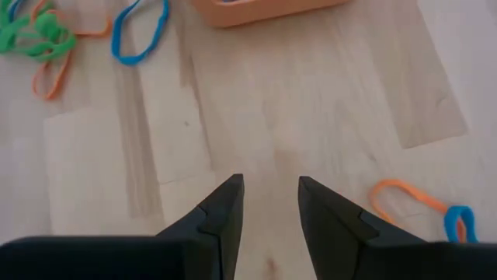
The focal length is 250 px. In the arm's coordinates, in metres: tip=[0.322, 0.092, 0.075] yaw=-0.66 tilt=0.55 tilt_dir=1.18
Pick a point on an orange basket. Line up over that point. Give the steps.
Orange basket: at (238, 12)
Going straight down, the gripper lands at: (280, 185)
Gap right in the picture ≈ -0.028 m
Gap up in the picture ≈ 0.124 m
Picture right, in the arm's axes = (cos(yaw), sin(yaw)) = (cos(-0.66), sin(-0.66)) = (0.790, -0.613)
Picture up, in the arm's axes = (-sin(yaw), cos(yaw)) = (0.613, 0.790)
Move = gap right * picture right + gap up * picture up = -0.028 * (0.790, -0.613) + 0.124 * (0.613, 0.790) = (0.054, 0.115) m
New position = tip + move = (0.322, 0.092) + (0.054, 0.115) = (0.376, 0.207) m
Distance to move = sqrt(0.054^2 + 0.115^2) = 0.127 m
Lined up already (within 0.02 m)? 0.127 >= 0.02, so no
